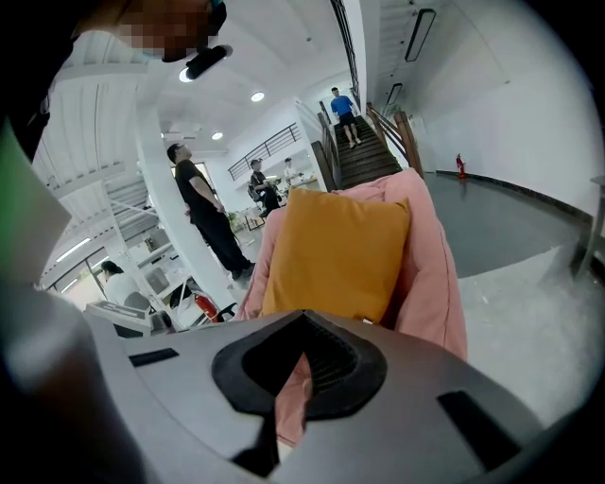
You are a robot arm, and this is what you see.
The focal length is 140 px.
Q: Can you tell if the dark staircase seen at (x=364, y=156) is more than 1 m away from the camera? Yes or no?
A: yes
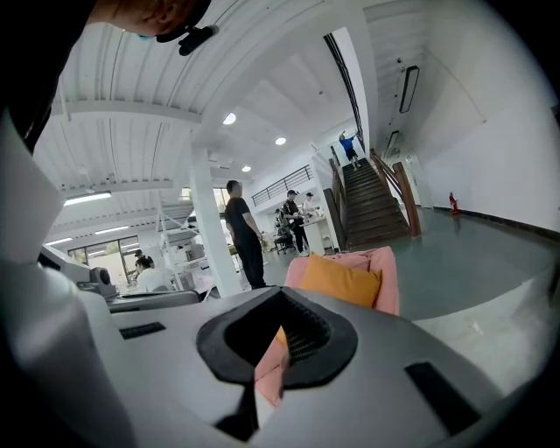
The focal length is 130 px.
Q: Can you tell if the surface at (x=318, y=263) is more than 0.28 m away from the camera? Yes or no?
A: yes
